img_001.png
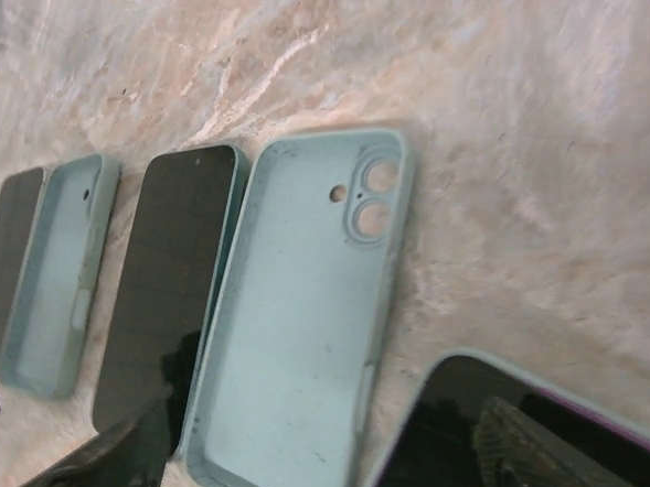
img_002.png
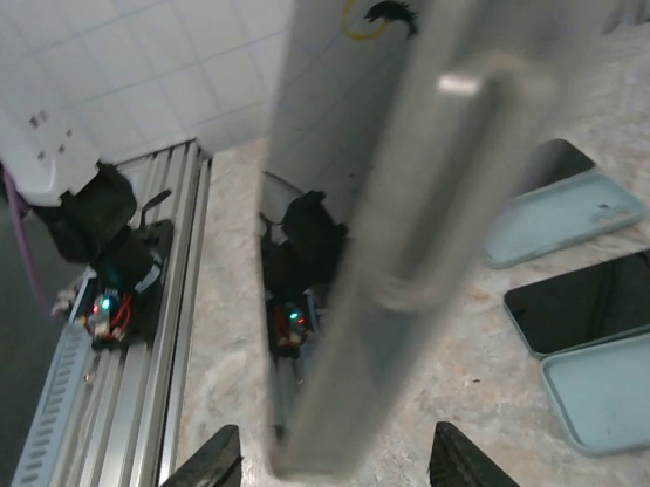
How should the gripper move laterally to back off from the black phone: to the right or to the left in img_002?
left

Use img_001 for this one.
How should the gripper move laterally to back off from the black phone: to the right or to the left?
right

